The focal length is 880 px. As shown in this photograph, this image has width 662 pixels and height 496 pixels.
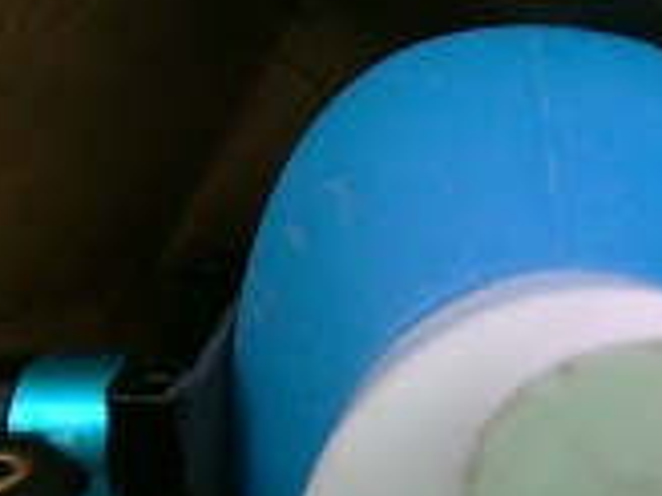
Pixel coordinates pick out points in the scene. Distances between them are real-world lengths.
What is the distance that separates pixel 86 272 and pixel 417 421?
14.8cm

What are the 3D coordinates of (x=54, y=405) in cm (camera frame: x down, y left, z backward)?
(1.5, 2.5, -8.4)

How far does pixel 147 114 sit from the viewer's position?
178mm

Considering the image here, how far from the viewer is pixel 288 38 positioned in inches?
9.15

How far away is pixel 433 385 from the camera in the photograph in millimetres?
59

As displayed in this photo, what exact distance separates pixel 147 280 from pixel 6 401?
145 millimetres

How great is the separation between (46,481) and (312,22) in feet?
0.584

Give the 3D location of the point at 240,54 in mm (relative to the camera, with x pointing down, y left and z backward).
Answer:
(-45, 20, -211)

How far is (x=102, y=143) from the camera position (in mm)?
167

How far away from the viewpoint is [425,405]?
59 mm

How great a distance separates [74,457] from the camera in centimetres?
8.2

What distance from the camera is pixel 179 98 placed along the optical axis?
0.191m

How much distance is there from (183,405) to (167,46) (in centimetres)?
10.4

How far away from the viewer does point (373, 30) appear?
0.229 meters

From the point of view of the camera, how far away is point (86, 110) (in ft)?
0.501

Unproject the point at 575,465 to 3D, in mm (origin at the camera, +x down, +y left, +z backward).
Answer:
(14, -16, -55)
